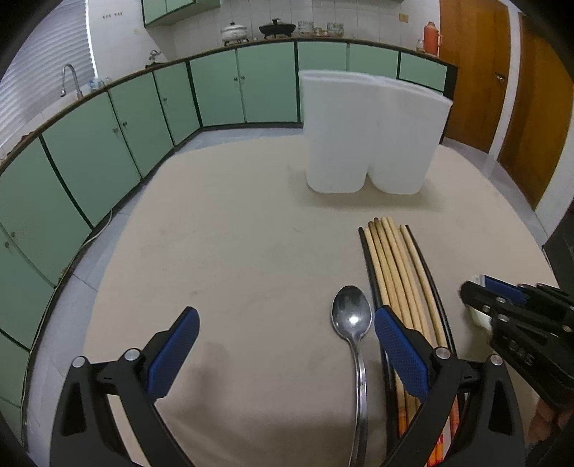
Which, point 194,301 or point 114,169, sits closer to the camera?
point 194,301

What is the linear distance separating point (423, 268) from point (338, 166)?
0.409ft

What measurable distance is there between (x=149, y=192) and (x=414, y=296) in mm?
331

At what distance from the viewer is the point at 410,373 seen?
0.219ft

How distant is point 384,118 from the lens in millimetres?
161

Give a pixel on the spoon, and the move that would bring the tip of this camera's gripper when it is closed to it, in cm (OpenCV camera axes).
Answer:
[352, 316], offset (4.3, 1.3, 0.4)

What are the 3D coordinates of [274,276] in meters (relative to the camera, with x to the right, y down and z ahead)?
(-0.009, 0.024, 0.166)

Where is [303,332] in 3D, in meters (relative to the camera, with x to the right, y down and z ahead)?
(0.011, 0.058, 0.136)

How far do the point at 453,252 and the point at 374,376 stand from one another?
141 millimetres

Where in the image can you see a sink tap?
(75,81)

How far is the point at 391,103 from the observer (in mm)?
146

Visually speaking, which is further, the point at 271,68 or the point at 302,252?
the point at 271,68

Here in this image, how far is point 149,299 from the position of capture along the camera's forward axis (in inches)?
6.09

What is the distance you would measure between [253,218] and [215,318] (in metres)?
0.102

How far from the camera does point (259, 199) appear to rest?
0.225 meters

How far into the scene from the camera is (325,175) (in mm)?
212

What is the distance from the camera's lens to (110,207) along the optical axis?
1017 mm

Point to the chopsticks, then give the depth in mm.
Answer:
(398,266), 160 mm

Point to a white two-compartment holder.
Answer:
(369, 132)

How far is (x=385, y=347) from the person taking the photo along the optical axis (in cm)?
9.3
